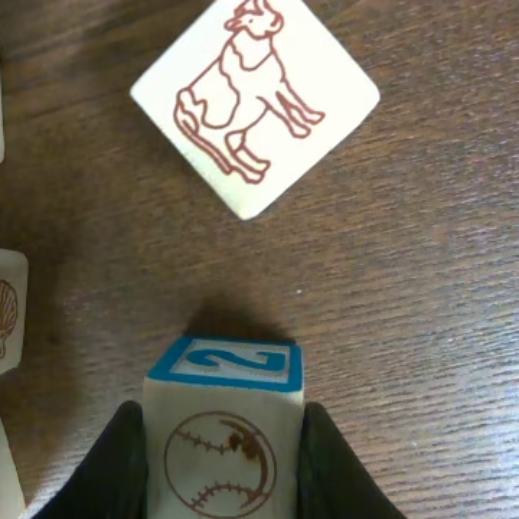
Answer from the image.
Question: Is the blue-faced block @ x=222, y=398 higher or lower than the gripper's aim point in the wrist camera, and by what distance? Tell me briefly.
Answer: Target offset 0.6 in up.

